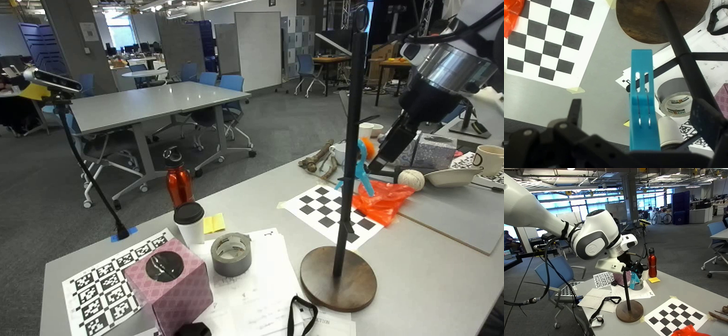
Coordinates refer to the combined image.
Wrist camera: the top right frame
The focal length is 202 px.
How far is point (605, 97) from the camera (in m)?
0.583
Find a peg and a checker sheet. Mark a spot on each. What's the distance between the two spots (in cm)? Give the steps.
Peg: at (644, 104), depth ≈ 18.7 cm
Checker sheet: at (554, 35), depth ≈ 45.2 cm
Offset across the image ≈ 18.4 cm
Depth offset = 45.2 − 18.7 = 26.5 cm
Total distance = √(offset across the image² + depth offset²) = √(18.4² + 26.5²) = 32.3 cm
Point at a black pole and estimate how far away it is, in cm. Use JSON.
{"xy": [694, 76], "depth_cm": 21.5}
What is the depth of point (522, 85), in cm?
57.1
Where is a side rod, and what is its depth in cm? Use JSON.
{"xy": [665, 68], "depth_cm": 25.3}
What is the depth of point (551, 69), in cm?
52.3
